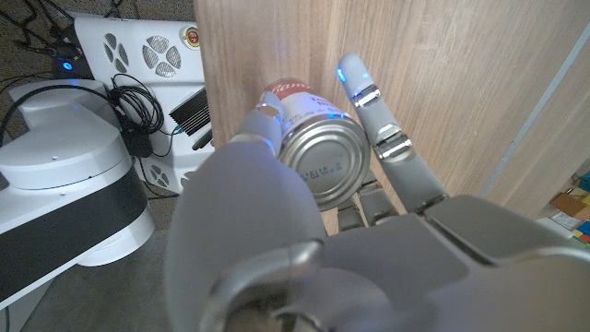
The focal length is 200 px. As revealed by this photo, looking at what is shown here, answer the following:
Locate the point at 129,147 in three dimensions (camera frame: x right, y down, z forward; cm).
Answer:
(-56.8, -9.2, 69.7)

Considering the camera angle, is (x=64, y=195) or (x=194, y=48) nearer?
(x=64, y=195)

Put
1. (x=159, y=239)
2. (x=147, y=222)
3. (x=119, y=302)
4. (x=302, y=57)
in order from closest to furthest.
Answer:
(x=302, y=57)
(x=147, y=222)
(x=119, y=302)
(x=159, y=239)

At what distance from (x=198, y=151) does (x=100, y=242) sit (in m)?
0.42

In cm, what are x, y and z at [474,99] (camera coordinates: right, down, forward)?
(23.3, -9.3, 26.6)

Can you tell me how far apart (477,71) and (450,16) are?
0.272ft

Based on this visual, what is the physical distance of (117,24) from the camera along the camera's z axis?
1.812 ft

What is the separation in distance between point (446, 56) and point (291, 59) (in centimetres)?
17.6

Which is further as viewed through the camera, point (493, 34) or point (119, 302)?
point (119, 302)

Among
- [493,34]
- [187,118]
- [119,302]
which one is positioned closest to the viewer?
[493,34]

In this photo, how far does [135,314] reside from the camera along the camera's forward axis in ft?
2.97

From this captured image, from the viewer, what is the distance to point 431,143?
0.939 feet

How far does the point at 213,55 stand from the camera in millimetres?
168

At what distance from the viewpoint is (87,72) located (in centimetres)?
63.0

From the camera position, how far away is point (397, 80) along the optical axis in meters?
0.22

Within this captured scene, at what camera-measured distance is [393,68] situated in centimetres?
21.5

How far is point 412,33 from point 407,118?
0.278ft

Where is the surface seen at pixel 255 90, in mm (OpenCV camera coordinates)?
(-37, -73, 190)

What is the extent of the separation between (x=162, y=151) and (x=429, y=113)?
0.80 metres

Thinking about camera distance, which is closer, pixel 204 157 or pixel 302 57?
pixel 302 57

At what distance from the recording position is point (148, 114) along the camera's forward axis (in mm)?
669

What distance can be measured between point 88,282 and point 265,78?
1379mm

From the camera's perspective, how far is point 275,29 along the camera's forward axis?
0.17 metres
